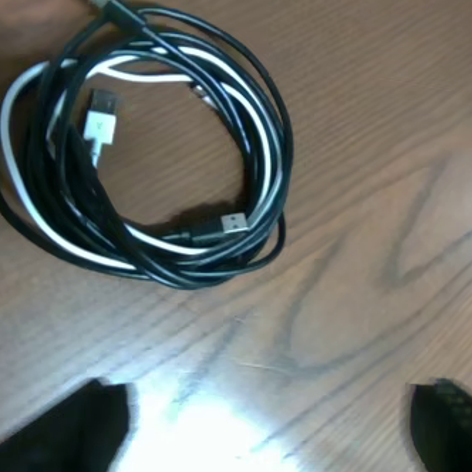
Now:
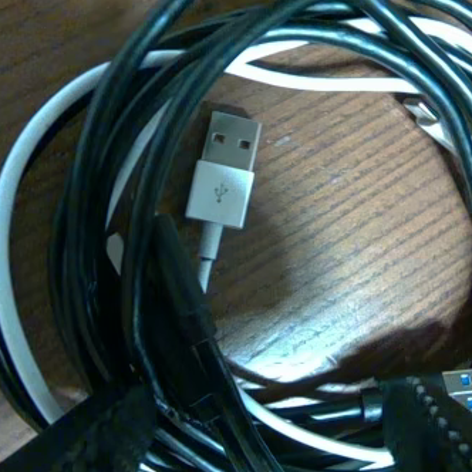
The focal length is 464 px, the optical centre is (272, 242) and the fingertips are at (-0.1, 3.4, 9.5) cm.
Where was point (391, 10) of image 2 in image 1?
[168, 43]
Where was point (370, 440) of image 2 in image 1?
[190, 245]
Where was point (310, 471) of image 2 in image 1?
[165, 259]
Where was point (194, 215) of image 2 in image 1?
[87, 135]
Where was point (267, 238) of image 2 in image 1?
[128, 152]
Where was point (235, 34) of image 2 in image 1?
[97, 53]
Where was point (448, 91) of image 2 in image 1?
[202, 77]
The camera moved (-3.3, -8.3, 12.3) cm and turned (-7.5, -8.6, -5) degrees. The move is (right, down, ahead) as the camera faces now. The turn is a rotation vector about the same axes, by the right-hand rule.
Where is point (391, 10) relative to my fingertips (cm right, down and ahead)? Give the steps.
Match in image 1: (168, 43)
Lens distortion: small
Without the rotation = (168, 43) rotated by (7.5, 8.6, 5) degrees = (256, -35)
Disparity in x = 256 − 391 = -135 px
Pixels from centre = 256 − 272 = -16 px
Depth = (focal length × move right − pixels from centre × move ahead) / disparity = (464 × (-3.3) − (-16) × 12.3) / (-135) = (-1531.2 − (-196.8)) / (-135) = -1334.4 / (-135) = 9.9 cm
Right of the camera = (x − centre x) × depth / focal length = (391 − 272) × 9.9 / 464 = 2.5 cm
Down from the camera = (y − centre y) × depth / focal length = (10 − 242) × 9.9 / 464 = -5.0 cm
Offset = (right, down, depth) − fingertips = (2.5, -5.0, 9.9) − (-0.1, 3.4, 9.5) = (2.6, -8.4, 0.4) cm
Is that point where the fingertips would close? no
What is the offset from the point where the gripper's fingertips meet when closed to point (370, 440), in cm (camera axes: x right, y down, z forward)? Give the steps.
Match in image 1: (190, 245)
Lens distortion: small
Without the rotation = (190, 245) rotated by (7.5, 8.6, 5) degrees = (263, 180)
Disparity in y = 180 − 440 = -260 px
Pixels from centre = 180 − 242 = -62 px
Depth = (focal length × move down − pixels from centre × move ahead) / disparity = (464 × (-8.3) − (-62) × 12.3) / (-260) = (-3851.2 − (-762.6)) / (-260) = -3088.6 / (-260) = 11.9 cm
Right of the camera = (x − centre x) × depth / focal length = (370 − 272) × 11.9 / 464 = 2.5 cm
Down from the camera = (y − centre y) × depth / focal length = (440 − 242) × 11.9 / 464 = 5.1 cm
Offset = (right, down, depth) − fingertips = (2.5, 5.1, 11.9) − (-0.1, 3.4, 9.5) = (2.6, 1.7, 2.4) cm
Is that point where the fingertips would close? no
